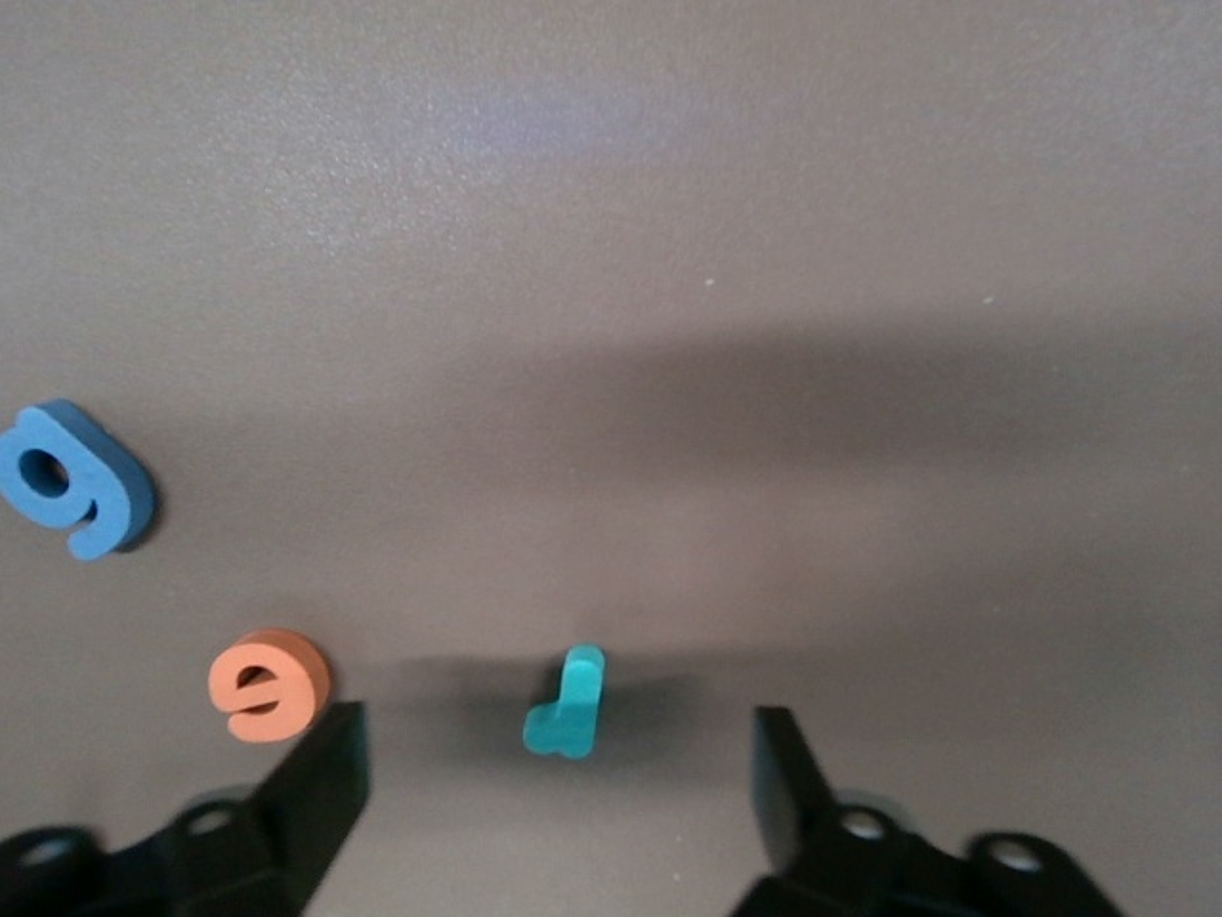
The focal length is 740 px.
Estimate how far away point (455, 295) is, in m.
0.153
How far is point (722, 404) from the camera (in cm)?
15.6
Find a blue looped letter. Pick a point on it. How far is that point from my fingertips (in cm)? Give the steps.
Where the fingertips would meet: at (566, 730), depth ≈ 16.4 cm
Blue looped letter: at (79, 478), depth ≈ 15.9 cm
Ahead = object depth − fingertip depth = 15.9 − 16.4 = -0.5 cm
Right of the fingertips ≈ -10.6 cm
Down from the fingertips ≈ -5.6 cm
Distance = √(ahead² + right² + down²) = √((-0.5)² + (-10.6)² + (-5.6)²) = 12.0 cm
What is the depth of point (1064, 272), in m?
0.145
